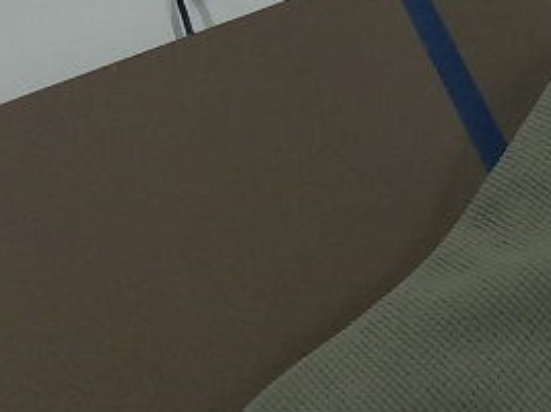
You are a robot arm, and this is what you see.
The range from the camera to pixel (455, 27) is 34.0 centimetres.
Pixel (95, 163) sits 35.2 centimetres from the camera.
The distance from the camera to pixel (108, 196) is 34.4 centimetres.
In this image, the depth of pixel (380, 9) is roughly 35.3 centimetres.
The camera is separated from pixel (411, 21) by 34.6 centimetres.
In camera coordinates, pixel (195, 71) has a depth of 36.0 centimetres.
